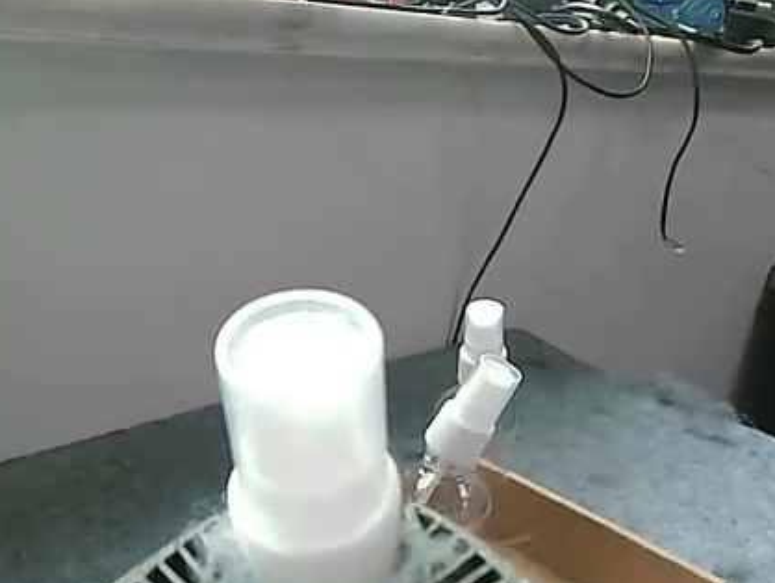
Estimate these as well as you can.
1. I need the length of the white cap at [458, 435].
About 5.8 cm, I think.
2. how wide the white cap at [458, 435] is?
Somewhere near 2.3 cm.
